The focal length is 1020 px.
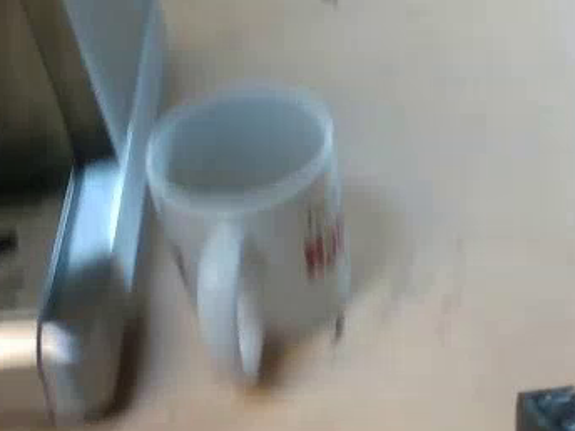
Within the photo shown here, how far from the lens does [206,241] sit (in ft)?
1.37

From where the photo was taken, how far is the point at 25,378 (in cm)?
42.3

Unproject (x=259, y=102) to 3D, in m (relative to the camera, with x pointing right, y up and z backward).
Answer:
(-0.012, 0.051, -0.462)

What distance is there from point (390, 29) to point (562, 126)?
0.14 meters

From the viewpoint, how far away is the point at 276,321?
460mm

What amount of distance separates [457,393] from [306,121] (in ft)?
0.44

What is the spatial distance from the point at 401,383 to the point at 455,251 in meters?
0.08

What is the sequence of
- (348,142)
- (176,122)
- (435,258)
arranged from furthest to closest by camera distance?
(348,142) → (435,258) → (176,122)

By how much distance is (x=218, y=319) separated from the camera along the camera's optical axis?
1.305 feet

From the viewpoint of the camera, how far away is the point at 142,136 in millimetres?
541

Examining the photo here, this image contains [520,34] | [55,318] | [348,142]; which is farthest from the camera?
[520,34]

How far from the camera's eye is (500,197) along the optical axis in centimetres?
52.5

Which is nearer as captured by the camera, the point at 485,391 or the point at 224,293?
the point at 224,293

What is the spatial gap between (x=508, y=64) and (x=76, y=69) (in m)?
0.26

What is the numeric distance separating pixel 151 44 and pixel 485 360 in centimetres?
27.1

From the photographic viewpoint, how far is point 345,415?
1.439ft

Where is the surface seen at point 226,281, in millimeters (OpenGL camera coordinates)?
(-24, -26, -397)

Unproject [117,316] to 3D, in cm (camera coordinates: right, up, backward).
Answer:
(-7.6, -4.6, -45.3)

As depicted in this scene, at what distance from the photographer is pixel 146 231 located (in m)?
0.54

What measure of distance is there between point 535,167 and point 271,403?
7.59 inches

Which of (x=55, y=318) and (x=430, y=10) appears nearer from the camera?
(x=55, y=318)

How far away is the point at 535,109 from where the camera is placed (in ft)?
1.87

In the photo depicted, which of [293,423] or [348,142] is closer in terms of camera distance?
[293,423]
